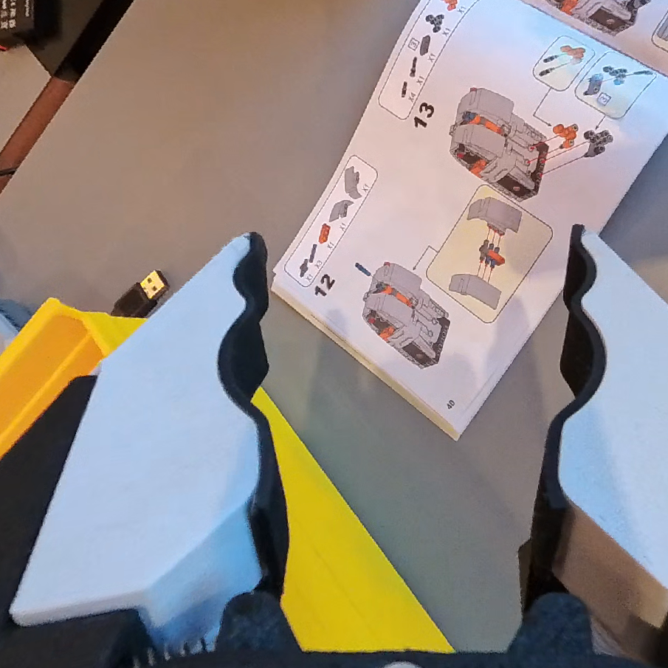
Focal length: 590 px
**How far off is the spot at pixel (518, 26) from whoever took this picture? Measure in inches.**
9.5 in

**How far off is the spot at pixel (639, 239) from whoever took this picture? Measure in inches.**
9.2 in

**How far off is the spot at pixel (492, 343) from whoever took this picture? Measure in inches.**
10.4 in

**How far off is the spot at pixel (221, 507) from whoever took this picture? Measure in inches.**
3.0 in

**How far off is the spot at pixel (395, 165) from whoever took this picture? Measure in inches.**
11.0 in

